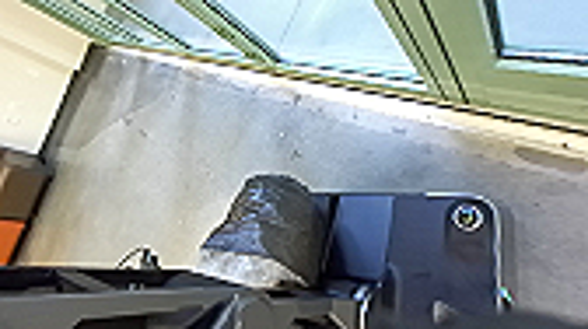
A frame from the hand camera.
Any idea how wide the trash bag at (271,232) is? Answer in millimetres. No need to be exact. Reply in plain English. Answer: In reality, the trash bag at (271,232) is 239 millimeters wide.
